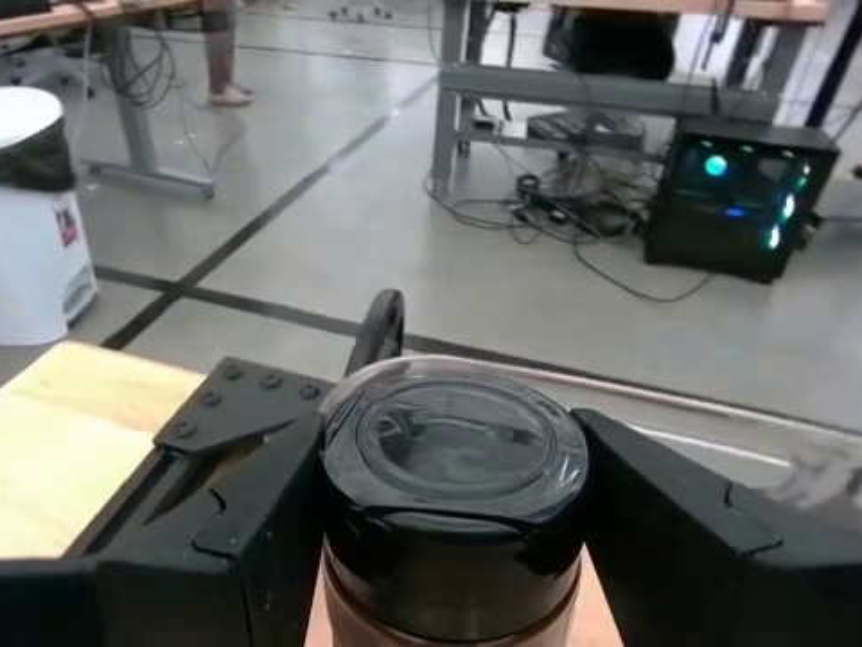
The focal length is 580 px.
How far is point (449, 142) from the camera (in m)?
2.536
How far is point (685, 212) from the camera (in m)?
2.008
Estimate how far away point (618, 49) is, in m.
2.291
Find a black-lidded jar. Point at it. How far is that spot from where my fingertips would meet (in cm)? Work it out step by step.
Where the fingertips would meet: pixel (443, 431), depth ≈ 11.0 cm
Black-lidded jar: pixel (453, 450), depth ≈ 9.2 cm
Ahead = object depth − fingertip depth = 9.2 − 11.0 = -1.8 cm
Right of the fingertips ≈ 0.0 cm
Down from the fingertips ≈ 0.0 cm
Straight-line distance = √(ahead² + right² + down²) = √((-1.8)² + 0.0² + 0.0²) = 1.8 cm
